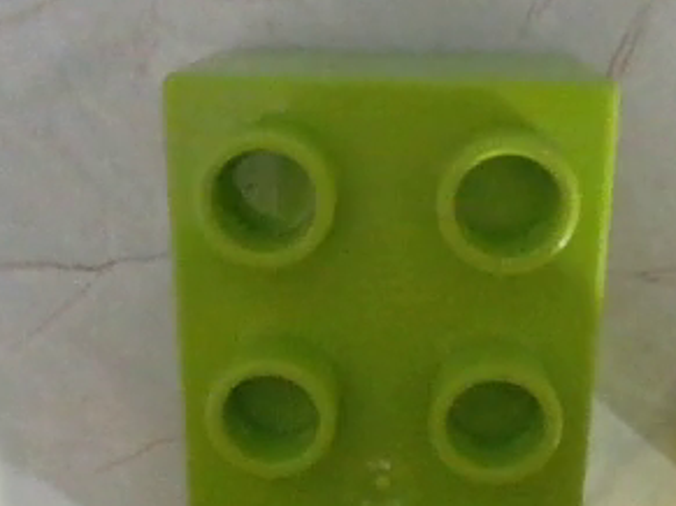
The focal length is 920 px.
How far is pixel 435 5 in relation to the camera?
0.079 metres

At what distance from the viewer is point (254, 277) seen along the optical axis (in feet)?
0.232

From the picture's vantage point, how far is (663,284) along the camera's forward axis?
0.084m

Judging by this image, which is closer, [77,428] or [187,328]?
[187,328]

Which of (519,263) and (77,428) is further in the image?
(77,428)

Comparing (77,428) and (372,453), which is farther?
(77,428)

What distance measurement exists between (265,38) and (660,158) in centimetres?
3.7

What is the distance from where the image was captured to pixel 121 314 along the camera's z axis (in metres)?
0.092

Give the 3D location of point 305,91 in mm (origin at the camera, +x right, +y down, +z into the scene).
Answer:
(-2, -12, 67)

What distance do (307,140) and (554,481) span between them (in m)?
0.034

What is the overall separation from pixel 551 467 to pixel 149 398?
4.3 centimetres

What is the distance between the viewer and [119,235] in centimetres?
9.0

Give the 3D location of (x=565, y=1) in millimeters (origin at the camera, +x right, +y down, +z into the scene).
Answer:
(20, -22, 78)

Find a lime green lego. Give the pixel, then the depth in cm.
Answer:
[391,435], 7.3 cm

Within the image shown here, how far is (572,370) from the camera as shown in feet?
0.231

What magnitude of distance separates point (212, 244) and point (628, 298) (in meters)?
0.041

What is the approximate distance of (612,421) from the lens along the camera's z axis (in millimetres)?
89

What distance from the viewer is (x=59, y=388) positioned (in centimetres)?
9.6
